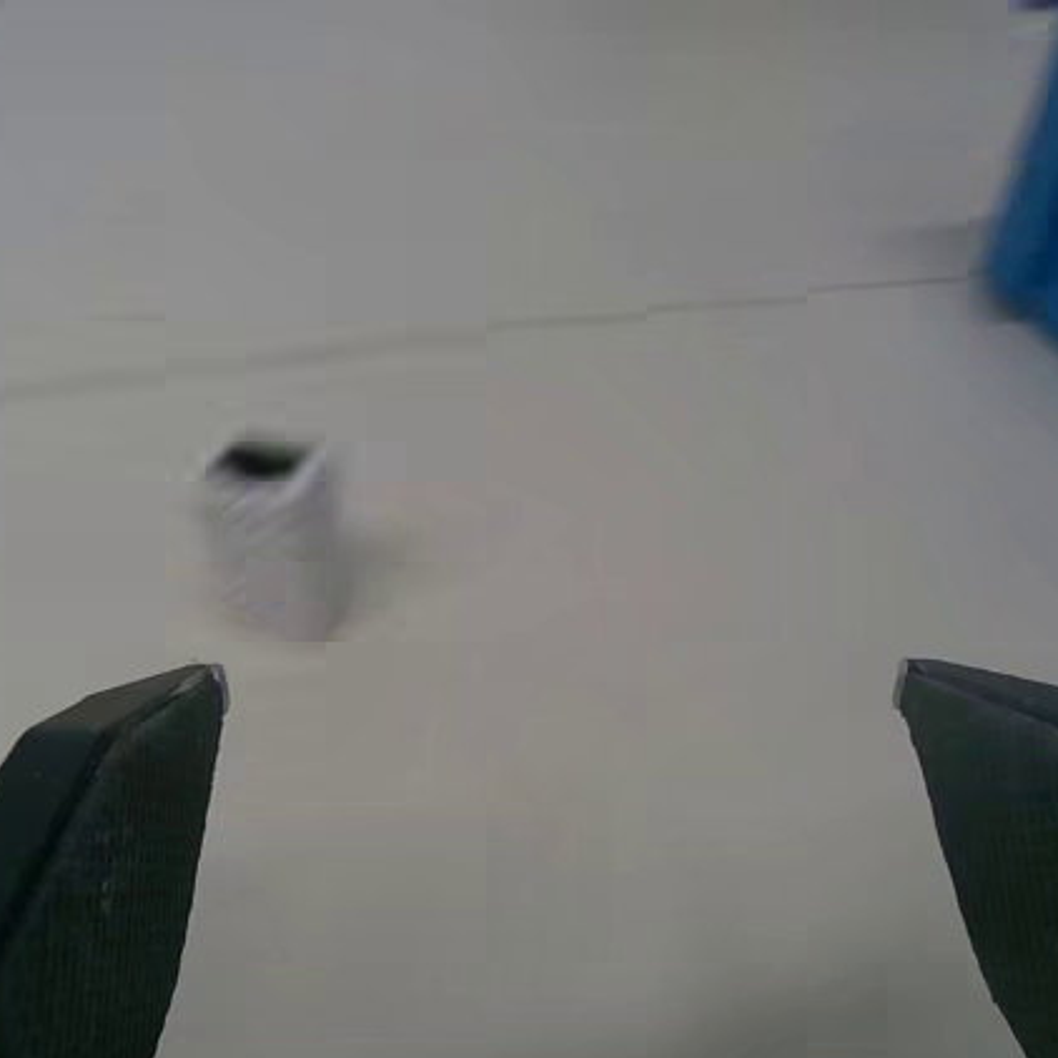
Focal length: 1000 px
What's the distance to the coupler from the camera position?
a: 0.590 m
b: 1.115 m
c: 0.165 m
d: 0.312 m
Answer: c: 0.165 m
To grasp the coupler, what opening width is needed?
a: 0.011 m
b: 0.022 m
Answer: b: 0.022 m
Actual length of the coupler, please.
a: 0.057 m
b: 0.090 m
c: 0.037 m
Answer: c: 0.037 m
